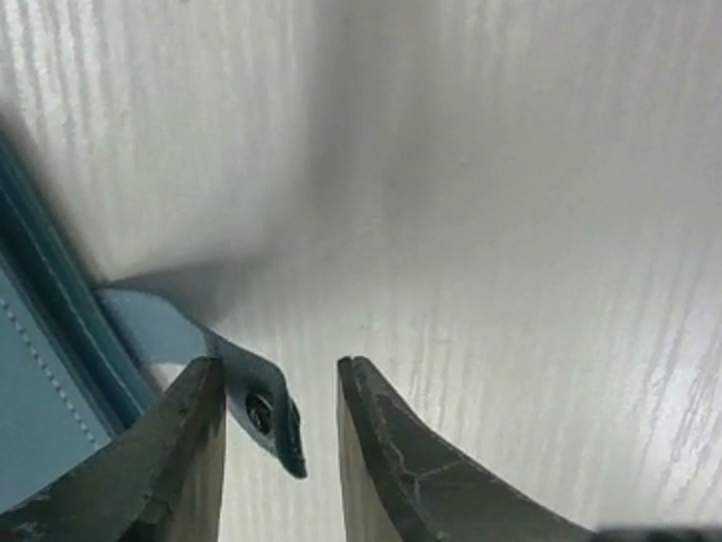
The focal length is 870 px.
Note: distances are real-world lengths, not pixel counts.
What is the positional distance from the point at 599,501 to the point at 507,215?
8.6 cm

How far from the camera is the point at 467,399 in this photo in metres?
0.188

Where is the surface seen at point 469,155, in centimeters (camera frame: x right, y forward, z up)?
(1.8, 15.3, 2.0)

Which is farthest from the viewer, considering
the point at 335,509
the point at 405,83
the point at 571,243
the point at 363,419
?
the point at 335,509

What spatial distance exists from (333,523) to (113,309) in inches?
3.24

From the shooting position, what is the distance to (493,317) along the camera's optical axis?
175 mm

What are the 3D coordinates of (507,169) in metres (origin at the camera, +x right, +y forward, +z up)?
(0.025, 0.155, 0.018)

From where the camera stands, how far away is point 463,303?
173mm

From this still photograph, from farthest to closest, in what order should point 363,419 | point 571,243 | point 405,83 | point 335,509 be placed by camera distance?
point 335,509, point 571,243, point 405,83, point 363,419

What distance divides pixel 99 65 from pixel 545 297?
0.308 ft

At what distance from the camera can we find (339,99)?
146mm

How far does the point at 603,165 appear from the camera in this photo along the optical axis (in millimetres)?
155

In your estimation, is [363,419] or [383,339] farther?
[383,339]

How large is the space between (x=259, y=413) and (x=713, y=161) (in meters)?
0.092

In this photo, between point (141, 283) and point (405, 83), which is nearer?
point (405, 83)

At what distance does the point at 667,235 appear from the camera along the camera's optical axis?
16.5 centimetres

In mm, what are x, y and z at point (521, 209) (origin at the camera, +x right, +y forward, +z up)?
(29, 160, 11)

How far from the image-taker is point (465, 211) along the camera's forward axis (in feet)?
0.525

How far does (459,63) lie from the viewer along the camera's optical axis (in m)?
0.143

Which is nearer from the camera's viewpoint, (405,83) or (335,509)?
(405,83)

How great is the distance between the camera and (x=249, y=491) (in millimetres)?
204

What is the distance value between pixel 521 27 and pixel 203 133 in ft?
0.181

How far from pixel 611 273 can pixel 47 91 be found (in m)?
0.109
